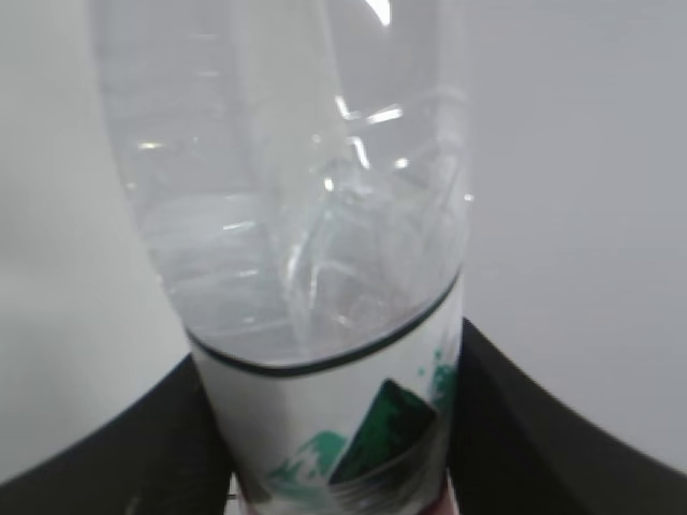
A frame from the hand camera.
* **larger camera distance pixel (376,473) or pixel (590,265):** pixel (590,265)
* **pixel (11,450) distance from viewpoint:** 0.200m
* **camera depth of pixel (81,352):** 0.245m
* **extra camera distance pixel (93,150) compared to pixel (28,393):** 0.057m
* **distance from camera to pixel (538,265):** 0.352m
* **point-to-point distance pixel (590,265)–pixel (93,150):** 0.304m
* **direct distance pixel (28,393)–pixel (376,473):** 0.183m
